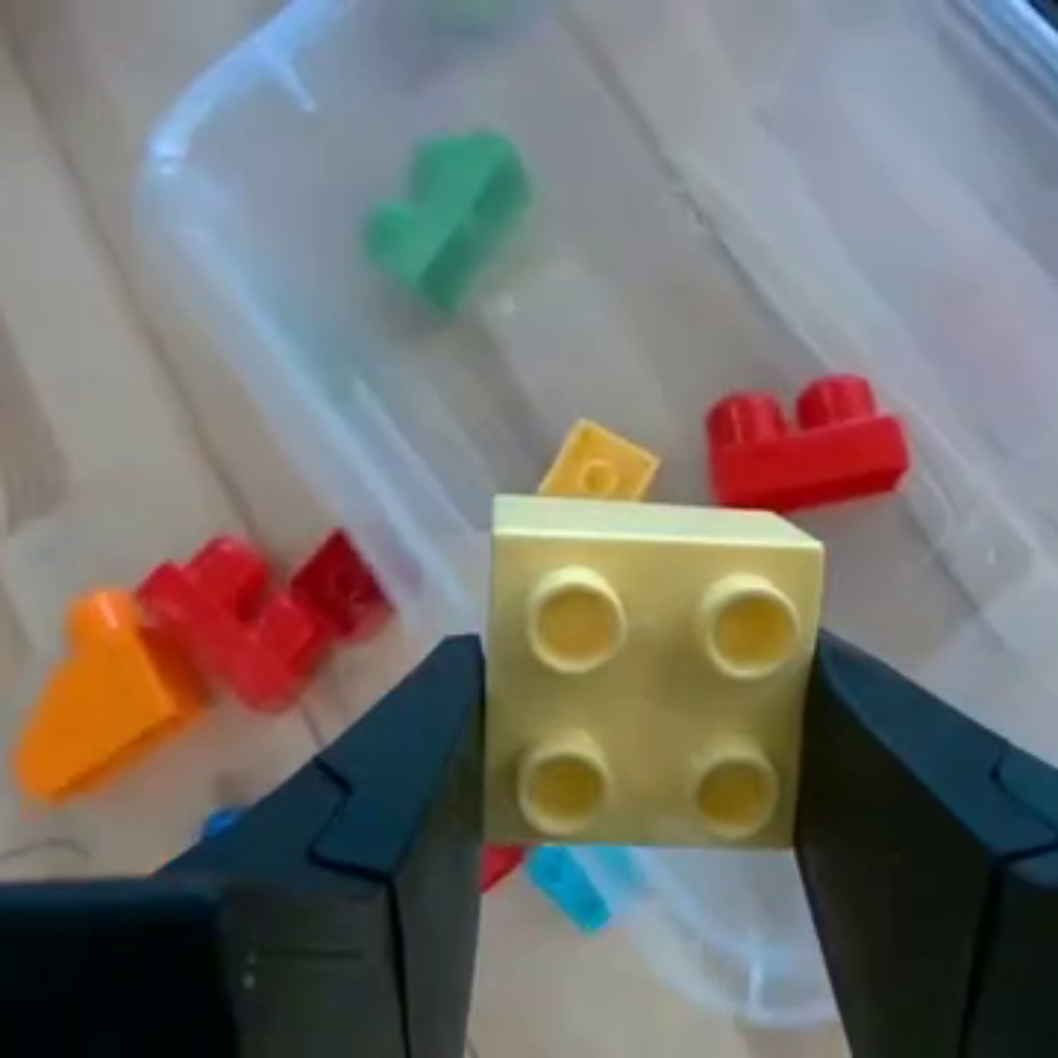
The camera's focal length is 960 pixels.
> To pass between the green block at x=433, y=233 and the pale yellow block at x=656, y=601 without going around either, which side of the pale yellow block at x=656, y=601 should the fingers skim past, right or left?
left
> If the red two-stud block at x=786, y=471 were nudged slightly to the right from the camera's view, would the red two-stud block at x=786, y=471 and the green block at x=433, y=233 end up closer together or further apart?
further apart
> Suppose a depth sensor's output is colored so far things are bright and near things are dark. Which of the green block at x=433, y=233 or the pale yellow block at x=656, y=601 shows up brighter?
the green block
